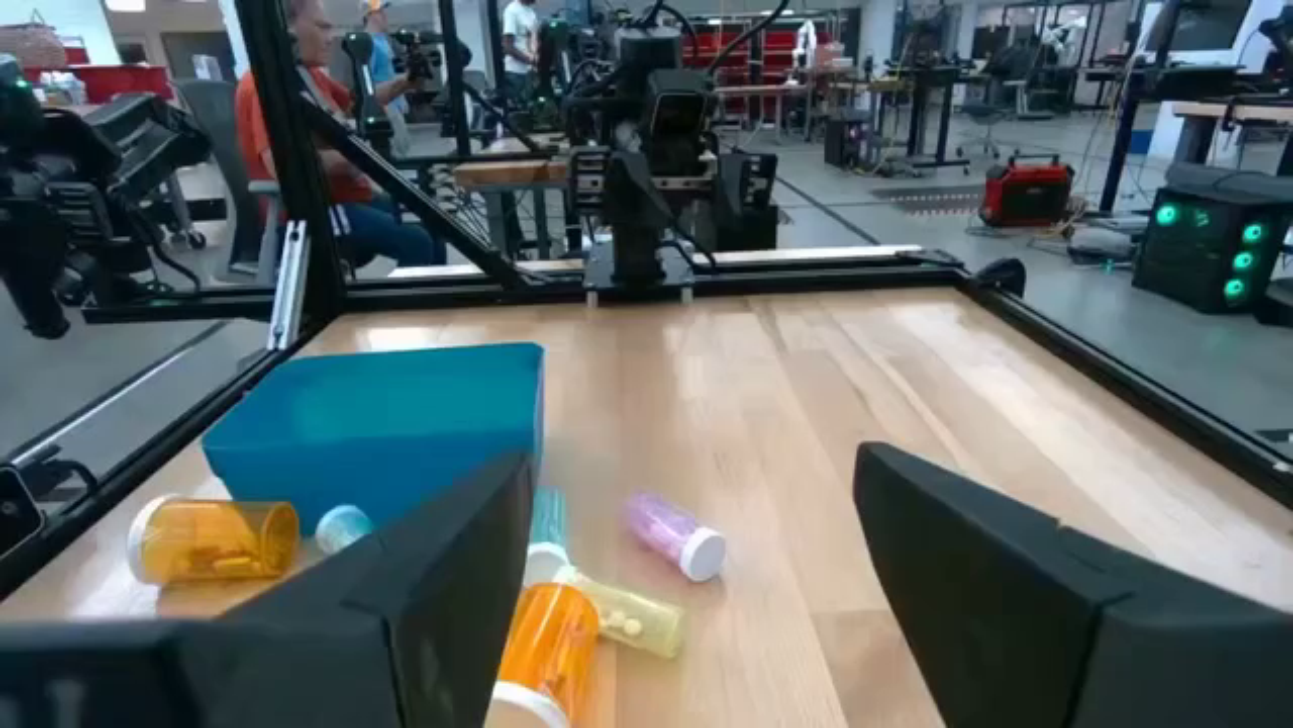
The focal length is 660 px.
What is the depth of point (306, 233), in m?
0.72
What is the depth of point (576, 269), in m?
0.81
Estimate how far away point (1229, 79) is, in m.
2.28
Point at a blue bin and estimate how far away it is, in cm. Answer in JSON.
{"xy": [338, 456], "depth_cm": 35.5}
